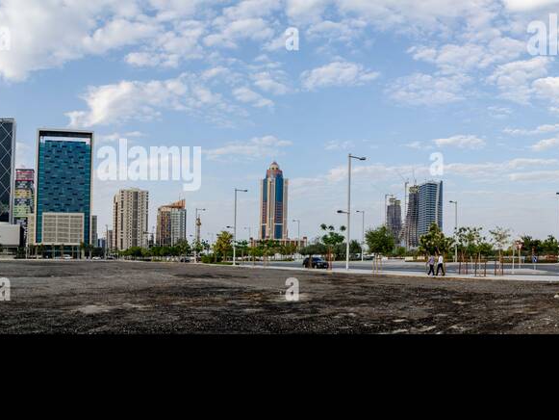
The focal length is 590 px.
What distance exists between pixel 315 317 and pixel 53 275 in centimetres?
3395

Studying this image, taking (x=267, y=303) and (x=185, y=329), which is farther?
(x=267, y=303)

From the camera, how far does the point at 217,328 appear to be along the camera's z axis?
561 inches

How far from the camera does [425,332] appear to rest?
14.1 m

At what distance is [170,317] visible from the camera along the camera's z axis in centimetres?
1621

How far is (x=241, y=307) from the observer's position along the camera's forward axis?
19.3 meters

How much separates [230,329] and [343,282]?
2074cm

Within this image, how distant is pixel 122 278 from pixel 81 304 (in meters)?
20.2

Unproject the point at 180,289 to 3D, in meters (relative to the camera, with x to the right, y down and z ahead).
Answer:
(-4.76, 3.81, 27.76)

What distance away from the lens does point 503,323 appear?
16.1 meters

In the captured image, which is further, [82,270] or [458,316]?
[82,270]

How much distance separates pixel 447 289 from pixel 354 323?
543 inches

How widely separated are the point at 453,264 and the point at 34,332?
236 feet

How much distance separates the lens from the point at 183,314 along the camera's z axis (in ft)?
55.7

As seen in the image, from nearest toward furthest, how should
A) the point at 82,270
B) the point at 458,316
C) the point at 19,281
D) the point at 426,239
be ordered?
the point at 458,316, the point at 19,281, the point at 82,270, the point at 426,239

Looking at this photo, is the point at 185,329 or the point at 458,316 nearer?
the point at 185,329

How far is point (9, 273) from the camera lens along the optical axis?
5018 centimetres

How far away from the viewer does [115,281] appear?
35.7 meters

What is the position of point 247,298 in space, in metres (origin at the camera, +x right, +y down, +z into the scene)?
(-1.30, 3.42, 23.08)

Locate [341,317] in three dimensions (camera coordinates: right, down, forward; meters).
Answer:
(1.57, 2.94, 16.83)

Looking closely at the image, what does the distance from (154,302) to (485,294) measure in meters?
13.2

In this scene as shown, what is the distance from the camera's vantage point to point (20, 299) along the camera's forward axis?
21865 millimetres
